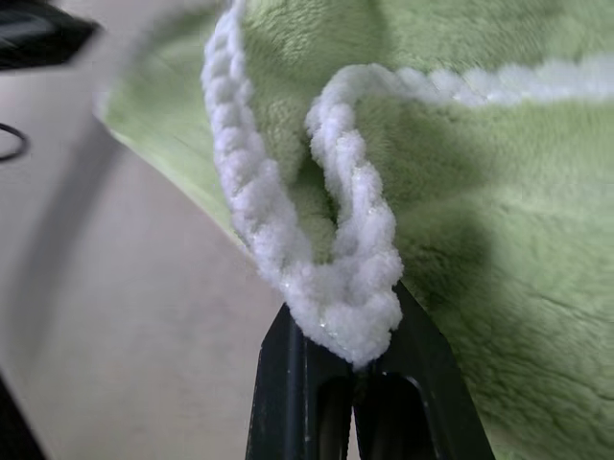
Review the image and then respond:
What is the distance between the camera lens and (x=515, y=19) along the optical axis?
3.65 inches

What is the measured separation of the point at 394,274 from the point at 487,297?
24 millimetres

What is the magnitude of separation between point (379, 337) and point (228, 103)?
2.40 inches

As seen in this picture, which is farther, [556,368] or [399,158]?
[399,158]

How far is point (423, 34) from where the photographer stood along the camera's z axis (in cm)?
10.3

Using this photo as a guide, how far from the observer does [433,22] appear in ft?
0.33

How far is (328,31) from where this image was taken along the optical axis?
101 millimetres

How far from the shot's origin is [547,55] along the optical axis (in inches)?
3.57

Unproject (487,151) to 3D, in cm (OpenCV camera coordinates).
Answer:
(4.5, -1.9, 9.1)

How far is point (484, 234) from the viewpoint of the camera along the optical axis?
0.08 metres

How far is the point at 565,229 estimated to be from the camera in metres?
0.08

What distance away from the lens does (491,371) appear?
0.232 feet

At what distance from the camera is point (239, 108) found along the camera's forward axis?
0.09 meters

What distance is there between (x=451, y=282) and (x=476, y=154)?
3.3cm

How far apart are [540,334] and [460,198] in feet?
0.11

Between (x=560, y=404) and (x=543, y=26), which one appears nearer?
(x=560, y=404)

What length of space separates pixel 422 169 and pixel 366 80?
28 millimetres

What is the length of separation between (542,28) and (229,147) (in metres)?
0.08

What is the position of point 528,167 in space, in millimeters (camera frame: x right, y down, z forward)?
(52, -14, 87)

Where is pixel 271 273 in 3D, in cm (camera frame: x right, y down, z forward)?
(-0.5, 0.8, 6.7)
